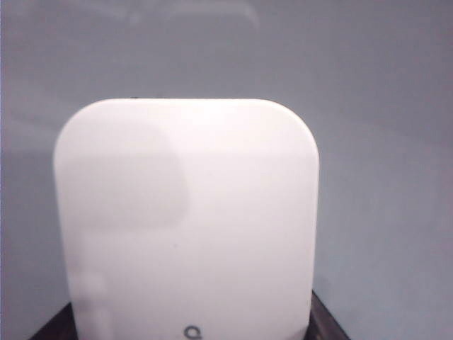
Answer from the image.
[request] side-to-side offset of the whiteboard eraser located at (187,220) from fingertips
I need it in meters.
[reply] Looks like 0.001 metres to the left.
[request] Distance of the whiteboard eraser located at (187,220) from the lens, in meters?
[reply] 0.076 metres, roughly.
